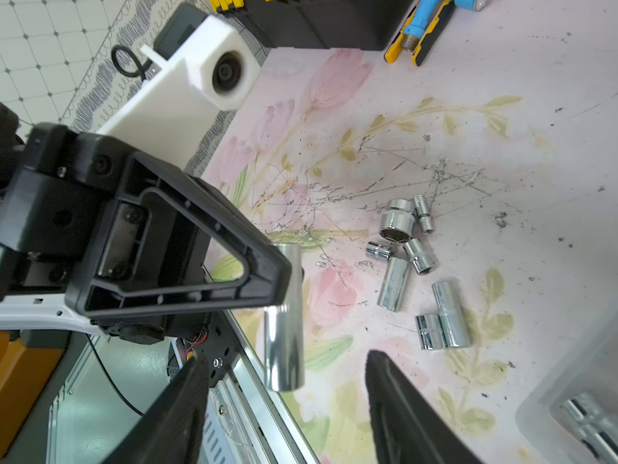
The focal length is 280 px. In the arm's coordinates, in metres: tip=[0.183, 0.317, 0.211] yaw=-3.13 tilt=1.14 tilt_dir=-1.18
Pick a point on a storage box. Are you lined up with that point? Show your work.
Storage box: pixel (597, 353)
Spot straight below the gripper: (289, 368)
Error right in the image ≈ 0.098 m
Error up in the image ≈ 0.014 m
Image right, in the arm's axes = (cos(yaw), sin(yaw)) = (cos(-3.13), sin(-3.13)) = (-1.000, -0.012)
Image up, in the arm's axes = (-sin(yaw), cos(yaw)) = (0.012, -1.000)
Move = error right · image right + error up · image up = 0.098 · (-1.000, -0.012) + 0.014 · (0.012, -1.000) = (-0.098, -0.015) m
Goal = tip + move = (0.183, 0.317) + (-0.098, -0.015) = (0.085, 0.302) m
Length of the move = √((-0.098)² + (-0.015)²) = 0.099 m
Lined up (within 0.02 m)? 0.099 ≥ 0.02, so no
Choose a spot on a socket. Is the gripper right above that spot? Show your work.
Socket: pixel (281, 344)
Spot straight below the gripper: (289, 368)
Error right in the image ≈ -0.001 m
Error up in the image ≈ 0.007 m
Image right, in the arm's axes = (cos(yaw), sin(yaw)) = (cos(-3.13), sin(-3.13)) = (-1.000, -0.012)
Image up, in the arm's axes = (-sin(yaw), cos(yaw)) = (0.012, -1.000)
Move = error right · image right + error up · image up = -0.001 · (-1.000, -0.012) + 0.007 · (0.012, -1.000) = (0.001, -0.007) m
Goal = tip + move = (0.183, 0.317) + (0.001, -0.007) = (0.184, 0.310) m
Length of the move = √(0.001² + (-0.007)²) = 0.007 m
Lined up (within 0.02 m)? 0.007 < 0.02, so yes
